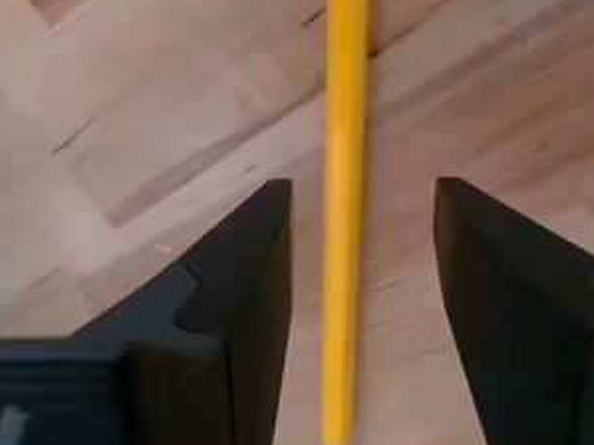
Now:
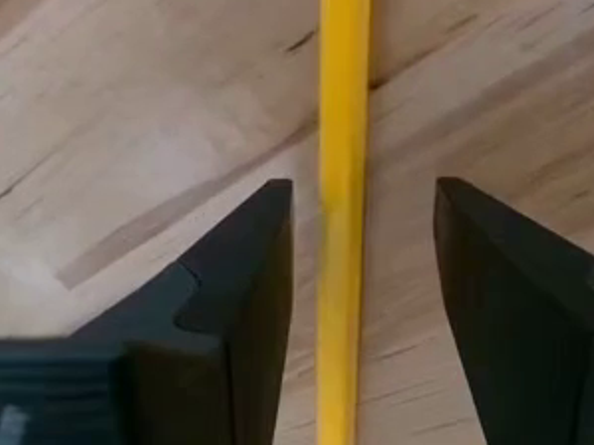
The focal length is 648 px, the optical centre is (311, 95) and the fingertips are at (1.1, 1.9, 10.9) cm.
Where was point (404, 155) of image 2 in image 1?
[396, 113]
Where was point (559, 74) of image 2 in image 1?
[520, 46]
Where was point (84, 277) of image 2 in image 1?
[129, 217]
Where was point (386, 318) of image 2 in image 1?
[383, 255]
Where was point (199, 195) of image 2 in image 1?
[225, 147]
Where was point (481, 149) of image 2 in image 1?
[460, 109]
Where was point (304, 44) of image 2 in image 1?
[316, 19]
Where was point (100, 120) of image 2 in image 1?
[147, 82]
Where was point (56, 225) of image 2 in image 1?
[105, 172]
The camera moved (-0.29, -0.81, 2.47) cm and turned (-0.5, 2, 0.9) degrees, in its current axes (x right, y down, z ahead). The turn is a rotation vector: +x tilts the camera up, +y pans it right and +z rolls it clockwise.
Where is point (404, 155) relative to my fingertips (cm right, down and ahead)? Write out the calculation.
Same point in image 1: (396, 113)
Lens distortion: small
Corrected for the turn = (396, 113) rotated by (0.5, -2, -0.9) degrees = (373, 106)
Disparity in y = 106 - 155 = -49 px
Pixels from centre = 106 - 95 = 11 px
Depth = (focal length · move down - pixels from centre · move ahead) / disparity = (648 · (-0.81) - 11 · 2.47) / (-49) = (-524.88 - 27.17) / (-49) = -552.05 / (-49) = 11.3 cm
Right of the camera = (x - centre x) · depth / focal length = (404 - 311) · 11.3 / 648 = 1.6 cm
Down from the camera = (y - centre y) · depth / focal length = (155 - 95) · 11.3 / 648 = 1.0 cm
From the fingertips = (right, down, depth) - fingertips = (1.6, 1.0, 11.3) - (1.1, 1.9, 10.9) = (0.5, -0.9, 0.4) cm
Would closing now pinch that exact spot? maybe
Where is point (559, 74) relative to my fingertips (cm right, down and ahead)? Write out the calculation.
Same point in image 1: (520, 46)
Lens distortion: small
Corrected for the turn = (520, 46) rotated by (0.5, -2, -0.9) degrees = (495, 38)
Disparity in x = 495 - 559 = -64 px
Pixels from centre = 495 - 311 = 184 px
Depth = (focal length · move right - pixels from centre · move ahead) / disparity = (648 · (-0.29) - 184 · 2.47) / (-64) = (-187.92 - 454.48) / (-64) = -642.4 / (-64) = 10.0 cm
Right of the camera = (x - centre x) · depth / focal length = (559 - 311) · 10.0 / 648 = 3.8 cm
Down from the camera = (y - centre y) · depth / focal length = (74 - 95) · 10.0 / 648 = -0.3 cm
From the fingertips = (right, down, depth) - fingertips = (3.8, -0.3, 10.0) - (1.1, 1.9, 10.9) = (2.7, -2.2, -0.9) cm
Would closing now pinch that exact spot? no
